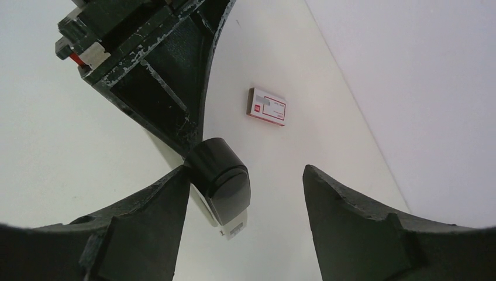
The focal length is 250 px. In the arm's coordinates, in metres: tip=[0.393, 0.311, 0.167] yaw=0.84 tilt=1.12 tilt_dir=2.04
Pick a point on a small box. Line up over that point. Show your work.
Small box: pixel (265, 108)
Going straight down, the gripper lands at: (161, 168)
Gap right in the picture ≈ 0.145 m
Gap up in the picture ≈ 0.086 m
Picture right, in the arm's axes = (cos(yaw), sin(yaw)) = (cos(0.84), sin(0.84)) = (0.667, 0.745)
Picture up, in the arm's axes = (-sin(yaw), cos(yaw)) = (-0.745, 0.667)
Move = gap right × picture right + gap up × picture up = 0.145 × (0.667, 0.745) + 0.086 × (-0.745, 0.667) = (0.033, 0.165) m
Target = tip + move = (0.393, 0.311) + (0.033, 0.165) = (0.426, 0.476) m
Length of the move = √(0.033² + 0.165²) = 0.168 m
Lined up to begin with (within 0.02 m)? 0.168 ≥ 0.02, so no
